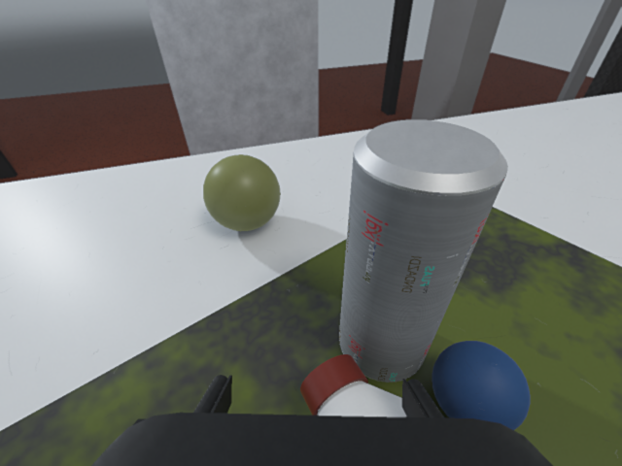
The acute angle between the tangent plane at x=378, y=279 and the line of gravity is 0°.
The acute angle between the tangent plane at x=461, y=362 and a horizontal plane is 37°.
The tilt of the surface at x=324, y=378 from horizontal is 22°.
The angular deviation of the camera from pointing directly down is 50°.
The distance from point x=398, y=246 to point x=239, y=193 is 16 centimetres.
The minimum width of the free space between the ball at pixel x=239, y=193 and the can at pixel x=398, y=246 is 10 centimetres.
